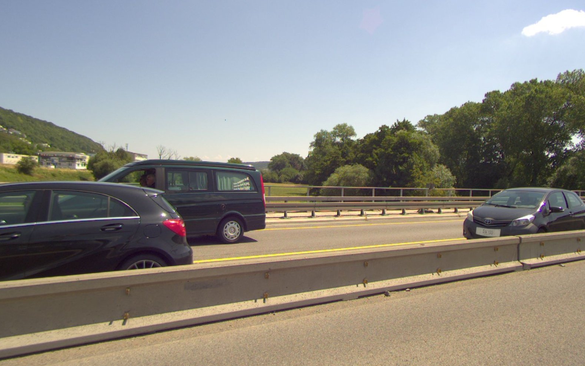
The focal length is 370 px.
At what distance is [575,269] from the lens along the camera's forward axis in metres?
6.90

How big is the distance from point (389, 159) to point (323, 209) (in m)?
59.1

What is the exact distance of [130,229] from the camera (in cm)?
422

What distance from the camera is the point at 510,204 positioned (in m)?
9.58

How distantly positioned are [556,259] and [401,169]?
211 ft

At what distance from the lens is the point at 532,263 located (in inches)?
281

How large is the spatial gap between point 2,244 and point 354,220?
39.3 feet

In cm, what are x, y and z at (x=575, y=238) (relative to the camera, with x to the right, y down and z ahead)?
(619, 117, 819)

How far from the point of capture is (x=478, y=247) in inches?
251

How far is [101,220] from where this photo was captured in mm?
4066

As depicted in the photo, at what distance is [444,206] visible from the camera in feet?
69.2

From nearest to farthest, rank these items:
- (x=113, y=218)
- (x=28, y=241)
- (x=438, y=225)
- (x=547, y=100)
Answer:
(x=28, y=241)
(x=113, y=218)
(x=438, y=225)
(x=547, y=100)

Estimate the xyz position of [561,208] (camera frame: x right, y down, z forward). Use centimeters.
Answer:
(659, 59, 919)

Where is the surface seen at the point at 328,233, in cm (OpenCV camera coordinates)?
(104, 137, 1054)

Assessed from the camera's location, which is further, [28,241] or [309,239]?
[309,239]

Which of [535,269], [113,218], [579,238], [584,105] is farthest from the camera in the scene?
[584,105]

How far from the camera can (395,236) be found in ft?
34.1

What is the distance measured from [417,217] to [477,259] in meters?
9.84

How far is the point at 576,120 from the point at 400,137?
2991 cm

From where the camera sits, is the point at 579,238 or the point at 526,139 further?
the point at 526,139

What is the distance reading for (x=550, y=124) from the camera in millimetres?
79572

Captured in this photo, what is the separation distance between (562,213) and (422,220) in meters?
5.88

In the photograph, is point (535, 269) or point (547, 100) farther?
point (547, 100)
